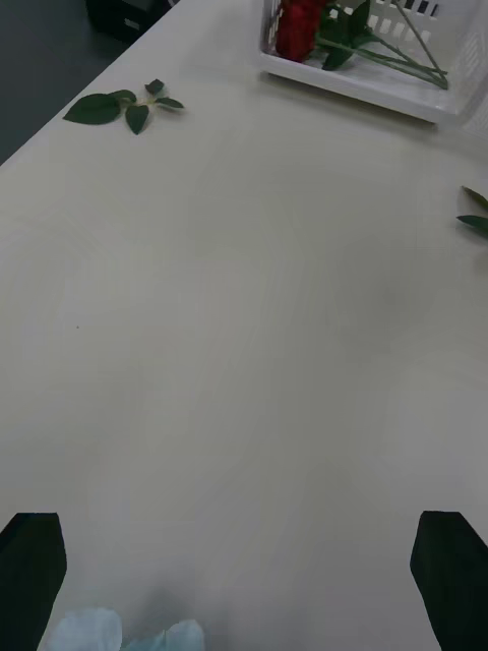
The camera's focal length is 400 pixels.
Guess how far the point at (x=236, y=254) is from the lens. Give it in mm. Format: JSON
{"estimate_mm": 450}
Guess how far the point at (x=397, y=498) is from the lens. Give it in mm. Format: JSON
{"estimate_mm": 339}
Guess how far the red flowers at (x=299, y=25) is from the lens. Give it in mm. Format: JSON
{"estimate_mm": 610}
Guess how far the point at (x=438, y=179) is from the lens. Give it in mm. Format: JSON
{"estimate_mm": 572}
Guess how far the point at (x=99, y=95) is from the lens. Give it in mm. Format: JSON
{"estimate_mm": 544}
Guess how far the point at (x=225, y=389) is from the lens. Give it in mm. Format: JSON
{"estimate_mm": 369}
